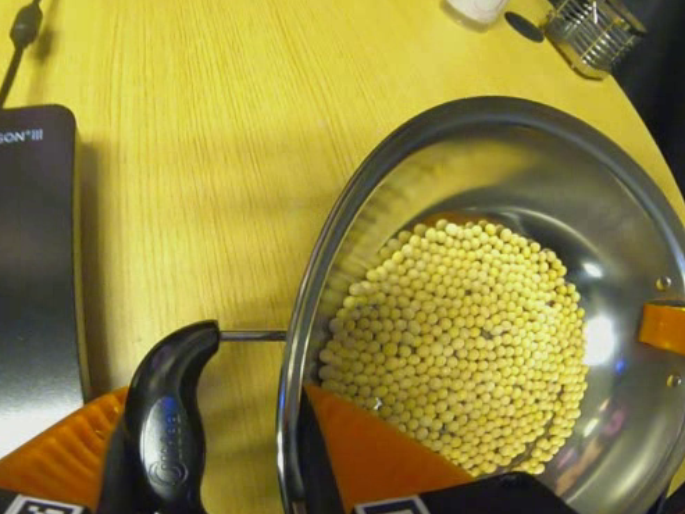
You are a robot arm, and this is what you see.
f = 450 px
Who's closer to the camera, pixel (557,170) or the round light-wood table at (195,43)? pixel (557,170)
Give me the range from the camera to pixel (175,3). 0.27 meters
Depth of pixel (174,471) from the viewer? 0.10 meters
